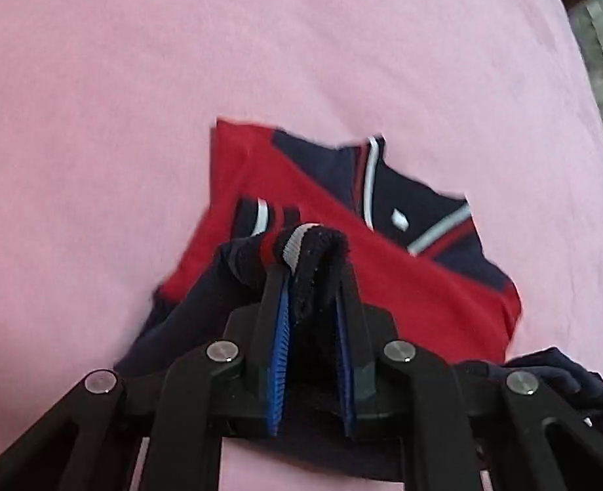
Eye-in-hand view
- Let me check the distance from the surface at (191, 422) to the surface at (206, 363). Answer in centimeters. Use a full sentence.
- The surface at (191, 422) and the surface at (206, 363) sit about 1.6 cm from each other.
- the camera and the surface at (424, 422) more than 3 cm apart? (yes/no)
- Yes.
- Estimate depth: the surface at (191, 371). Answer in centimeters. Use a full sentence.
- In camera coordinates, the surface at (191, 371) has a depth of 7.3 cm.
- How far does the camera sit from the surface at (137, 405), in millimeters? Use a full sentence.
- Relative to the camera, the surface at (137, 405) sits at a depth of 69 mm.
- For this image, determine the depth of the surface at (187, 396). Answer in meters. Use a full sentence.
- The surface at (187, 396) has a depth from the camera of 0.067 m.
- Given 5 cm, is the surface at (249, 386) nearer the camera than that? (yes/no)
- No.
